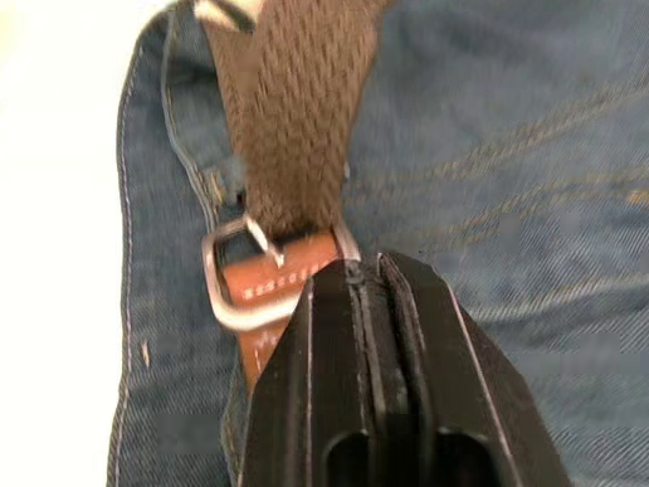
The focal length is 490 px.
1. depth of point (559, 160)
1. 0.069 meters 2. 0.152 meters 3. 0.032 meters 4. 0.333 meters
2. 0.152 meters
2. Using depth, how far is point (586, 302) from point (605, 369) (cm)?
1.7 centimeters.
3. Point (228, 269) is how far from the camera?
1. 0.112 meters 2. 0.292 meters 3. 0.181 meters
1. 0.112 meters
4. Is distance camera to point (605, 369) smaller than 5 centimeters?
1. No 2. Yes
1. No
